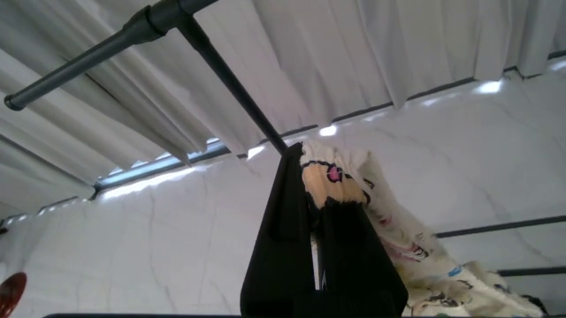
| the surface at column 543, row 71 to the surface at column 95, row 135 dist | 2.4 m |
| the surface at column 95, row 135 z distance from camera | 1.8 m |
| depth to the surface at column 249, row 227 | 1.5 m |
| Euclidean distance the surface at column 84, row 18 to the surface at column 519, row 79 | 1.9 m |
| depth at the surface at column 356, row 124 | 1.5 m |
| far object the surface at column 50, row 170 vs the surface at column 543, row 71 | the surface at column 50, row 170 |
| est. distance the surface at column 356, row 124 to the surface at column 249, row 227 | 0.8 m |
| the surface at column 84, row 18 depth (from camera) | 1.2 m |
